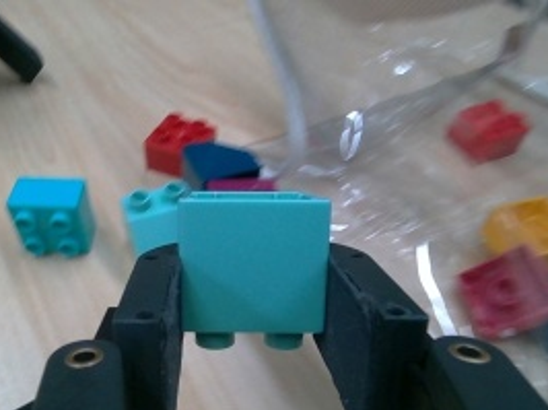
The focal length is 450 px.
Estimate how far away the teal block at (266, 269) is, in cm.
9.8
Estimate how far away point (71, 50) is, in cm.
36.0
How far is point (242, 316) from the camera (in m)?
0.100
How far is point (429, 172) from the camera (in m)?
0.267
